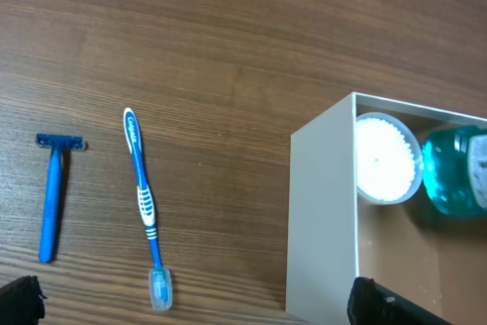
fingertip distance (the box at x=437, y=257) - 38cm
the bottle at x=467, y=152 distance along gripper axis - 17cm
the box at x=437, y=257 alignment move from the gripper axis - 27cm to the right, 16cm down
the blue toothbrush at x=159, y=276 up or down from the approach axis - Down
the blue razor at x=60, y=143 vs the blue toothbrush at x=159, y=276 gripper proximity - The blue toothbrush
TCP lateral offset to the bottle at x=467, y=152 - 21cm to the right
